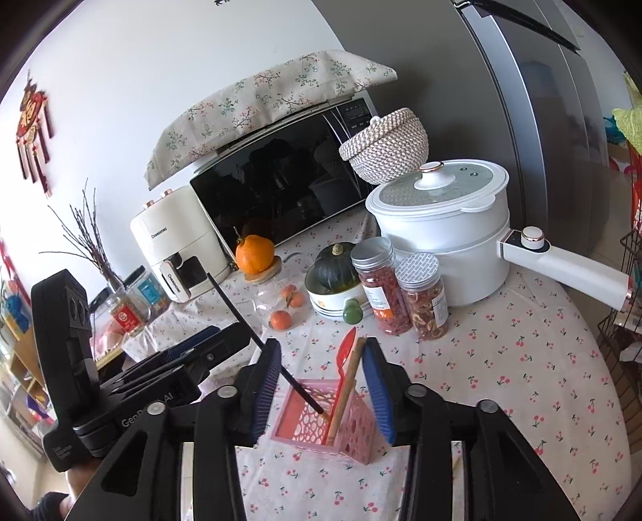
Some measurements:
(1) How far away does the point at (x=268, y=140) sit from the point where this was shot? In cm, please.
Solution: Maybe 45.8 cm.
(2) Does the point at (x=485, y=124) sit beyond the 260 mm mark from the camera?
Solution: Yes.
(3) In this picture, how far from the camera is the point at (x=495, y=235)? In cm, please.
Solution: Depth: 26.5 cm.
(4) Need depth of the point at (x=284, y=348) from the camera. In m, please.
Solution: That's 0.453 m.
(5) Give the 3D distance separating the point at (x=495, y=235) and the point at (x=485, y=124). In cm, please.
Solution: They're about 31.6 cm apart.
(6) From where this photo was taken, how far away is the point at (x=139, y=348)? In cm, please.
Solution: The camera is 61.5 cm from the point at (x=139, y=348).
